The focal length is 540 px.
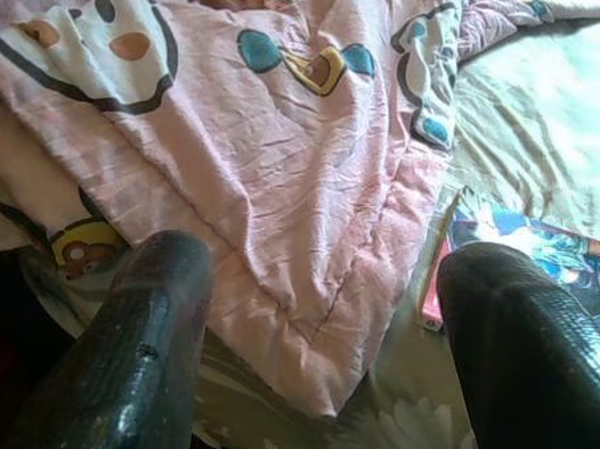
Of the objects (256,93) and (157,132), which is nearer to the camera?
(157,132)

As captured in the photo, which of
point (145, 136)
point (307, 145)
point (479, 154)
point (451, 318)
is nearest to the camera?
point (451, 318)

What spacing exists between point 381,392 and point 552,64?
556 millimetres

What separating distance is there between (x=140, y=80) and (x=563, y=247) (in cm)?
38.5

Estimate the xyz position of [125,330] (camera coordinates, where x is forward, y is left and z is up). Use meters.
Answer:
(0.066, 0.022, -0.013)

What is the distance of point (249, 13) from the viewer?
57.7 cm

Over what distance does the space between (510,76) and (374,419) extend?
0.481 meters

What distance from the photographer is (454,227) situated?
465 millimetres

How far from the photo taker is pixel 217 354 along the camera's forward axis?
46.7cm

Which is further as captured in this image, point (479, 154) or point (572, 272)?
point (479, 154)

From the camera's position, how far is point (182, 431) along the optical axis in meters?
0.077

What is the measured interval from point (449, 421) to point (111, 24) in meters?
0.415

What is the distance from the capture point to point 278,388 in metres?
0.397

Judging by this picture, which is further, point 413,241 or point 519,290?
point 413,241

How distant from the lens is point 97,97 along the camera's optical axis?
412 millimetres

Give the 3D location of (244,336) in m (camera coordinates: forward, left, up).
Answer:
(0.404, 0.043, -0.084)

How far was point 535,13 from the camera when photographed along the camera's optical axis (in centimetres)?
76.9

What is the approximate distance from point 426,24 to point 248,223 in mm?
346

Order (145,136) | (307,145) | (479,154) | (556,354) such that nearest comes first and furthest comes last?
(556,354), (145,136), (307,145), (479,154)

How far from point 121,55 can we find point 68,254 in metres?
0.167

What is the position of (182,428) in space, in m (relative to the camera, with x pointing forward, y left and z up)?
(0.077, 0.017, -0.030)

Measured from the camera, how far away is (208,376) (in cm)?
48.3

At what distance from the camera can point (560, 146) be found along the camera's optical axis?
60.5cm
